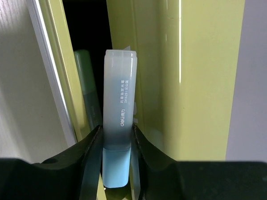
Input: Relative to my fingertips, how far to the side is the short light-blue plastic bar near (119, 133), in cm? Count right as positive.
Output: 0.2
